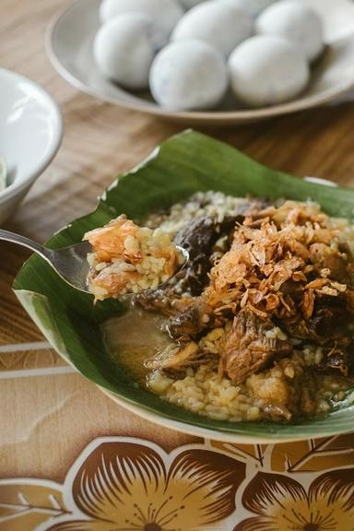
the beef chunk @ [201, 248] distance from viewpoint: 59.1 centimeters
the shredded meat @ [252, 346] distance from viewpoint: 53.7 centimeters
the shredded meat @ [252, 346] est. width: 3.5 centimeters
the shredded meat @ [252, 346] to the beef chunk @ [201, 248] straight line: 7.9 centimeters
